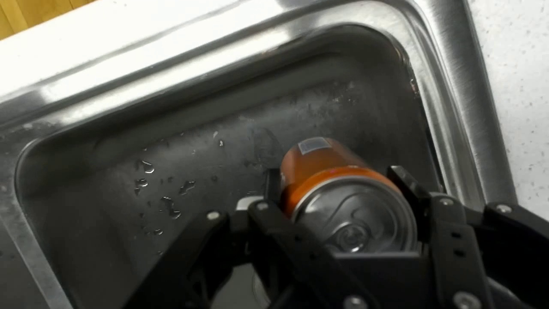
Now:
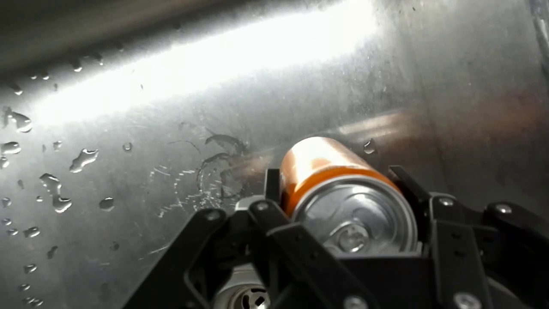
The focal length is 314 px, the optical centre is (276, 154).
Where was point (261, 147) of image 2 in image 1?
hidden
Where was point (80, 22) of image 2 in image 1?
[182, 106]
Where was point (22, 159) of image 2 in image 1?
[149, 188]
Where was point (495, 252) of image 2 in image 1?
on the gripper
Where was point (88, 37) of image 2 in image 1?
[187, 114]
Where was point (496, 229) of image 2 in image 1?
on the gripper
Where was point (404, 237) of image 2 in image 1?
moved
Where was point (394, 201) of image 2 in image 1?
moved
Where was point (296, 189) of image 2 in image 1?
moved
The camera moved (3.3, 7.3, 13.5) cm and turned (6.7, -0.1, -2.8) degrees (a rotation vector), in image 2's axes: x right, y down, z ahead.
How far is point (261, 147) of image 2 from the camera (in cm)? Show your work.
Match in image 1: hidden, so can't triangulate
Depth by eye ≈ 22.5 cm
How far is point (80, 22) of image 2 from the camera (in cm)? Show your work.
Match in image 1: (182, 106)
Lens distortion: small
With the camera's turn undone = (182, 106) rotated by (-6.7, 0.1, 2.8) degrees = (185, 139)
Disparity in y = 139 - 22 = 117 px
Pixels from centre = 139 - 154 = -15 px
Depth = (focal length * move down - pixels from centre * move ahead) / disparity = (314 * 7.3 - (-15) * 13.5) / 117 = (2292.2 - (-202.5)) / 117 = 2494.7 / 117 = 21.3 cm
